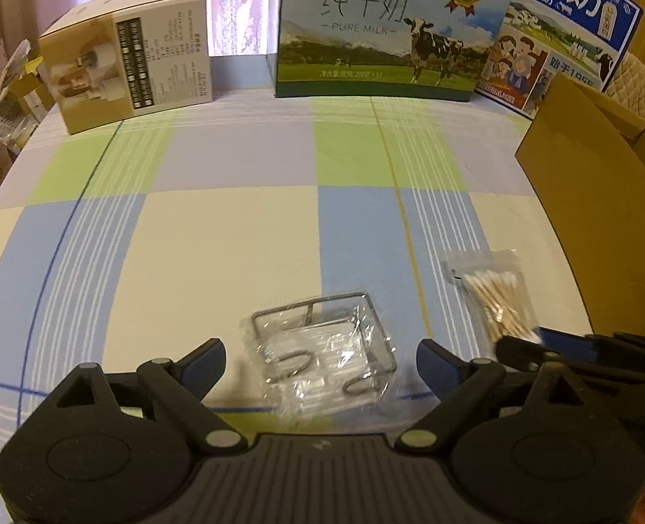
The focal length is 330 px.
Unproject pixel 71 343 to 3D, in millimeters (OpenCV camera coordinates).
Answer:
(-171, 55, 175)

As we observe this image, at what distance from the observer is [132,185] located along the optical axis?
0.253 meters

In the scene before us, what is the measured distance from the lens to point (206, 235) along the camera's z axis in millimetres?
235

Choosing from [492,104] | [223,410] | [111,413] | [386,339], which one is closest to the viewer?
[111,413]

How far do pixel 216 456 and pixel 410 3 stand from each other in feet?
1.288

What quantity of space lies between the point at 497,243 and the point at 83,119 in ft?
1.450

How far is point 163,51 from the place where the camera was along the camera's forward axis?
0.840ft

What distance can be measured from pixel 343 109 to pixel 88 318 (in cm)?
31.9

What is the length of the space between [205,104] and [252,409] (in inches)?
12.35

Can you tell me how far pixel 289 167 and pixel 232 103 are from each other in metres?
0.127

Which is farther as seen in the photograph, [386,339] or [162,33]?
[162,33]

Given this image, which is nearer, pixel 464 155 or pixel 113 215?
pixel 113 215

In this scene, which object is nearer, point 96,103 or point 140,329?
point 140,329

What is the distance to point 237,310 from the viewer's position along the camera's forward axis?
0.678 ft

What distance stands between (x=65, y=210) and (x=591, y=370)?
385mm

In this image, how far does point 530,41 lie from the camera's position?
0.322m

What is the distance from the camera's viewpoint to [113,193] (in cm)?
24.7

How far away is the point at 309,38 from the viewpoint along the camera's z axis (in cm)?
28.7

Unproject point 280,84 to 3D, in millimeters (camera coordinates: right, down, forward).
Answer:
(-46, -195, 329)

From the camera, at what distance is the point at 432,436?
0.198 ft

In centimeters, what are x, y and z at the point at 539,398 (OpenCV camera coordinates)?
(5.5, 3.5, 6.6)

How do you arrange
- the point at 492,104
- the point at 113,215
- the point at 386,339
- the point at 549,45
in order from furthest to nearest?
the point at 492,104
the point at 549,45
the point at 113,215
the point at 386,339

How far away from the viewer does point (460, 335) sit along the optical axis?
21.4 centimetres
